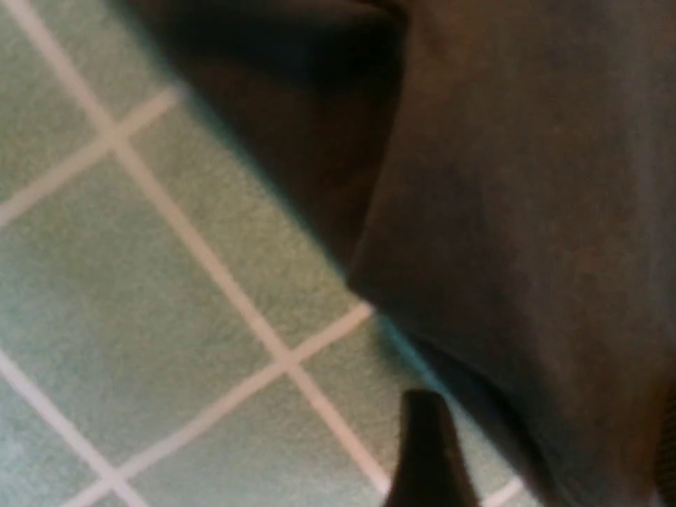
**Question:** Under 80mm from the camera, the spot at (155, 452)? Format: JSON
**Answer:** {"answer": false}

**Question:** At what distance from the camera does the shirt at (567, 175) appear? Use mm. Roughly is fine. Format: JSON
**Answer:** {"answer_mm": 121}

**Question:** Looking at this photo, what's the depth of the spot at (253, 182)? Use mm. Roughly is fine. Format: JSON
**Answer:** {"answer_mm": 115}

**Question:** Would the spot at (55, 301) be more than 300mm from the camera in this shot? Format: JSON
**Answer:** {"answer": false}

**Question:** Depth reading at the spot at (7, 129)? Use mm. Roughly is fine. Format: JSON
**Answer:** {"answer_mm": 107}

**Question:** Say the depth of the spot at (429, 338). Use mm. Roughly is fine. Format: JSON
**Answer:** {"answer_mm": 122}

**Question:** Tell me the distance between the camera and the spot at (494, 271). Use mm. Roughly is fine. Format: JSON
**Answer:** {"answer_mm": 120}

